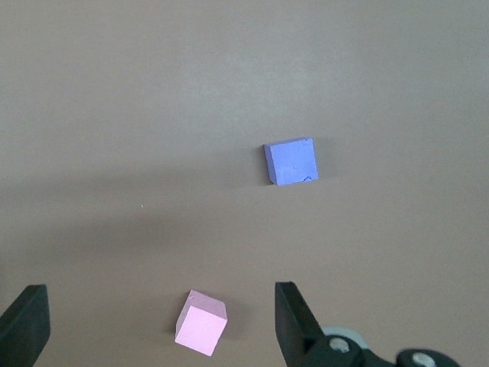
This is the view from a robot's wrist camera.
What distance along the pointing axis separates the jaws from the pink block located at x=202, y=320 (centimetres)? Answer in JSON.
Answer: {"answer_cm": 37.4}
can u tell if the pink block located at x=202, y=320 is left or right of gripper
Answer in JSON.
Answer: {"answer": "right"}
